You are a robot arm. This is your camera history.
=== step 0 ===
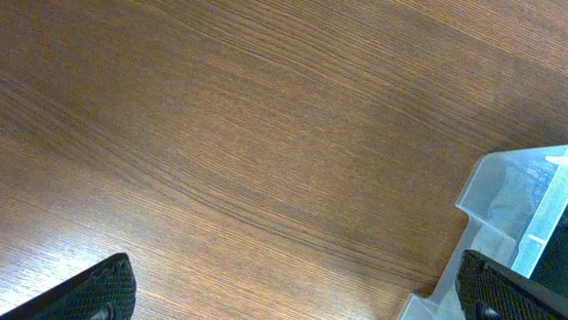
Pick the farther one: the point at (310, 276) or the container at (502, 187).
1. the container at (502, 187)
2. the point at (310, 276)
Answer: 2
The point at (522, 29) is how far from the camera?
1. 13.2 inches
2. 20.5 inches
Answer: 1
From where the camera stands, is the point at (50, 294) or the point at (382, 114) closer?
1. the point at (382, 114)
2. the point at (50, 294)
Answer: 2
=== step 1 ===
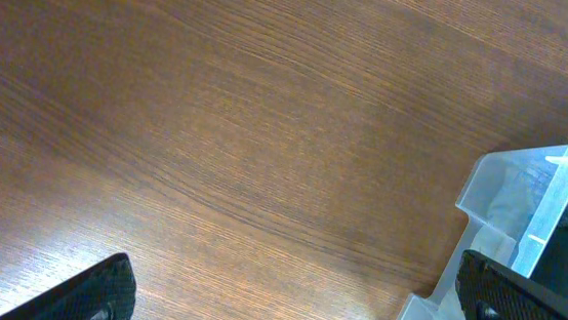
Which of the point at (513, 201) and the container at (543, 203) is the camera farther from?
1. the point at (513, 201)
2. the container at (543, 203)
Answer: 1
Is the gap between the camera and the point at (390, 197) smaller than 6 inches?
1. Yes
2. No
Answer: 2
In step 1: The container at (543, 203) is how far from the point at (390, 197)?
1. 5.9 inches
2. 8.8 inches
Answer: 1
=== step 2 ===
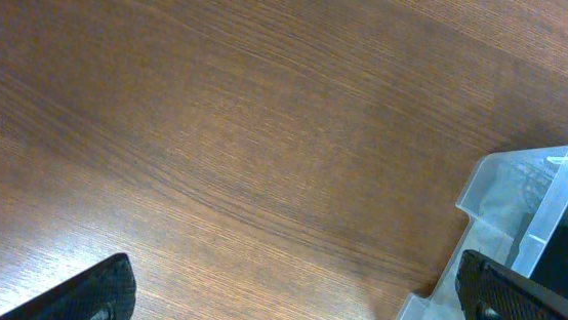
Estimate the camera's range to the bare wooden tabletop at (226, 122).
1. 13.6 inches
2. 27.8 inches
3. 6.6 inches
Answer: 1
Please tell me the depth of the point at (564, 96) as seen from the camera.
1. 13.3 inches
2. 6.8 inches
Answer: 1
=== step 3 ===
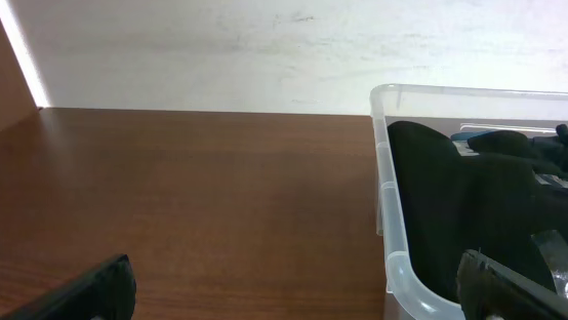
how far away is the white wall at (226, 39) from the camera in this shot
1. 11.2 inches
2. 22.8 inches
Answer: 2
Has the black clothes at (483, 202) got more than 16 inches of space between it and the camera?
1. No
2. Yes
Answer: 1
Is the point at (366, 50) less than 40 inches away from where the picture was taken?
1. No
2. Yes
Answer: 2
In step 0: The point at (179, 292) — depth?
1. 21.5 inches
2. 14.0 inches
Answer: 2
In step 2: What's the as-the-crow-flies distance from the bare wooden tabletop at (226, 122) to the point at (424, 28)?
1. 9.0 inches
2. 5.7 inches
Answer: 1
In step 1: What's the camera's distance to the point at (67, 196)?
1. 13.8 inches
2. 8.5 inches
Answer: 1
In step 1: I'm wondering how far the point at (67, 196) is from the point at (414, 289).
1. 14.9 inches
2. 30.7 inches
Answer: 1
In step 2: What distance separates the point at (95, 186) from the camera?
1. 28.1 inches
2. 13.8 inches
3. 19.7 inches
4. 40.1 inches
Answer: 2
